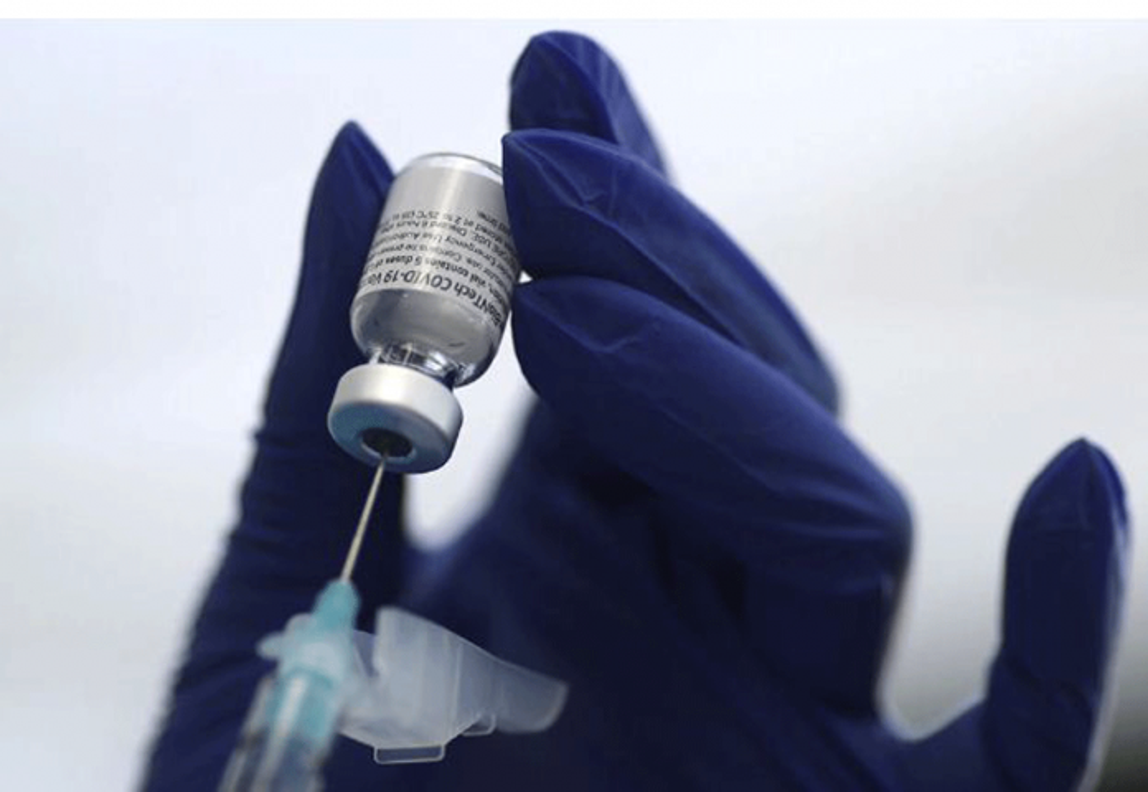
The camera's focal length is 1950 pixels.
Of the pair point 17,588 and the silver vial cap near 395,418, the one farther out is point 17,588.
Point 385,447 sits 203 millimetres from the camera.
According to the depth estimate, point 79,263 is 282 millimetres from the camera.
